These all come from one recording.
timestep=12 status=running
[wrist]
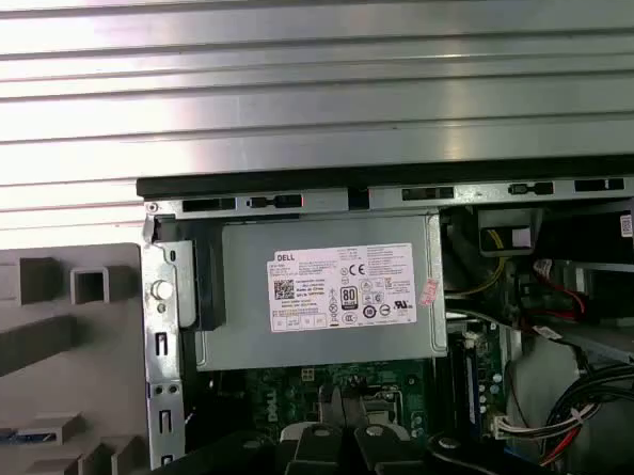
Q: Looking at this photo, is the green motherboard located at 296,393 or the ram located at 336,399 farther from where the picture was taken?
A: green motherboard
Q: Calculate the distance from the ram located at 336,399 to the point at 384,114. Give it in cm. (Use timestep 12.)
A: 29
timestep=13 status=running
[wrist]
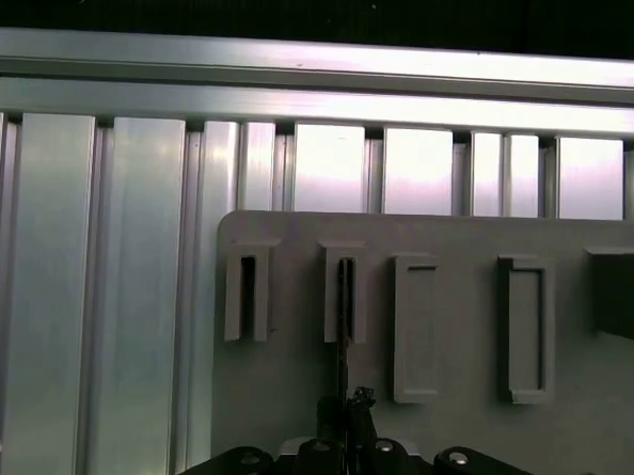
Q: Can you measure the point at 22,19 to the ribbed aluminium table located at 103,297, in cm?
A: 116
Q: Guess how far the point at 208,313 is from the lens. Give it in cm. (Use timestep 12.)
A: 21
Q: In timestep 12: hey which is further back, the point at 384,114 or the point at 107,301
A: point at 384,114
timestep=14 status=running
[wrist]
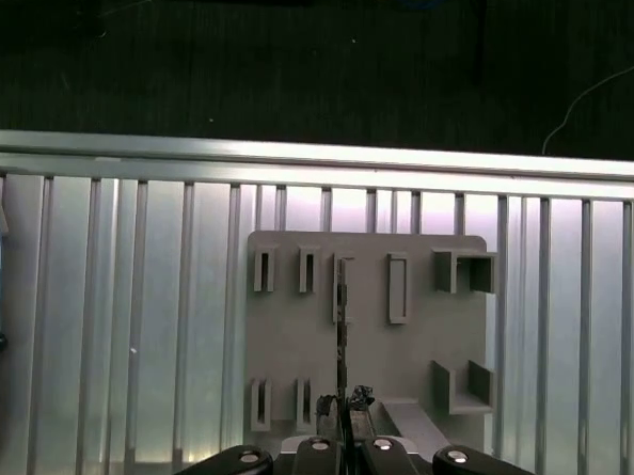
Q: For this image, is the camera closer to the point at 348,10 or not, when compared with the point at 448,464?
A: Nope
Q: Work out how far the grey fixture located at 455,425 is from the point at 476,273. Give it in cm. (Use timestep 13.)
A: 6
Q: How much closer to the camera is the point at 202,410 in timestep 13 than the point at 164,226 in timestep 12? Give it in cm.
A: 3
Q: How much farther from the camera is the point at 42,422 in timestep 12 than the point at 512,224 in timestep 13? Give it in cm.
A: 17
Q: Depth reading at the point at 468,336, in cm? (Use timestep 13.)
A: 18
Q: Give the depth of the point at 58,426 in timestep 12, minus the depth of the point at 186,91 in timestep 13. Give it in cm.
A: 16
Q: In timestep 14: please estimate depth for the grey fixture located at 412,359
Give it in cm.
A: 36
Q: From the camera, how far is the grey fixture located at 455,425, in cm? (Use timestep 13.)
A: 18
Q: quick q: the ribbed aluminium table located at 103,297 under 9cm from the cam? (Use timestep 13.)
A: Nope
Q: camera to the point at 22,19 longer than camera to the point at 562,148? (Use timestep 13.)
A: Yep
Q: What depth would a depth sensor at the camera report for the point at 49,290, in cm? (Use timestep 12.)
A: 36
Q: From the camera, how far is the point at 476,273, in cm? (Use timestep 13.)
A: 18
